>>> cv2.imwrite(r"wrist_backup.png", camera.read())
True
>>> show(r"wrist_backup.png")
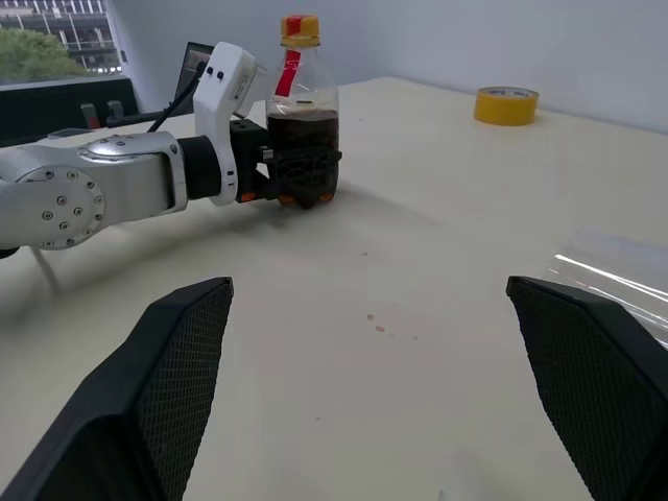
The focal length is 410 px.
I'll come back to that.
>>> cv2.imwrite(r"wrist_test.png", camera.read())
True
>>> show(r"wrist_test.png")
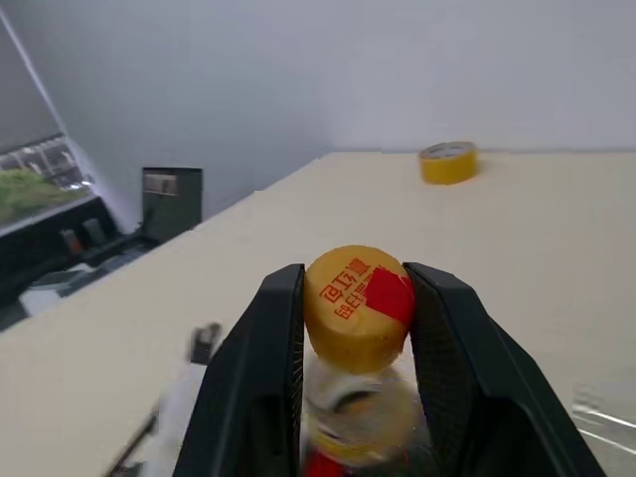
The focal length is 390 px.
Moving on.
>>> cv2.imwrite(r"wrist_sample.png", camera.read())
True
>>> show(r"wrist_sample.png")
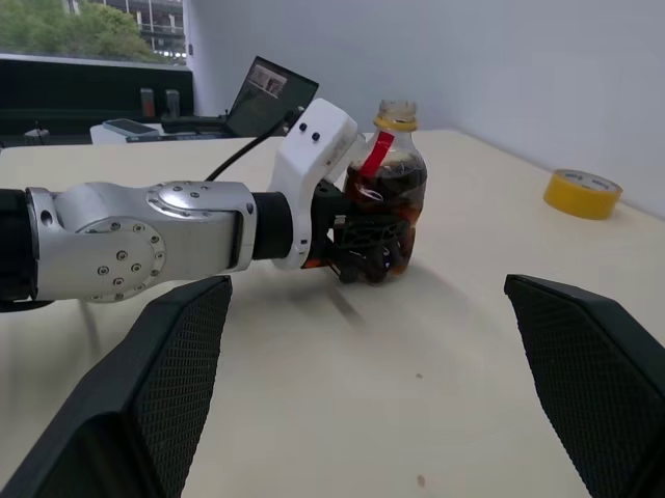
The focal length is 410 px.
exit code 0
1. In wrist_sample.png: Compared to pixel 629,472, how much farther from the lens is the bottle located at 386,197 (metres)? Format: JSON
{"estimate_m": 0.246}
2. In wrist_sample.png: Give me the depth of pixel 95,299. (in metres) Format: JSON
{"estimate_m": 0.231}
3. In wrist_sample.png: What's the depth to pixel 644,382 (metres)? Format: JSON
{"estimate_m": 0.060}
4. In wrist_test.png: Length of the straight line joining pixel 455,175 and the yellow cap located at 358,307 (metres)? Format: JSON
{"estimate_m": 0.505}
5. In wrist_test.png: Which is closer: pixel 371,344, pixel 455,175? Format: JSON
{"estimate": "pixel 371,344"}
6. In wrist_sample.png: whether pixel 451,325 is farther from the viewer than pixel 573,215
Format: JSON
{"estimate": false}
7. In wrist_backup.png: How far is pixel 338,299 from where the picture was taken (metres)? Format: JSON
{"estimate_m": 0.270}
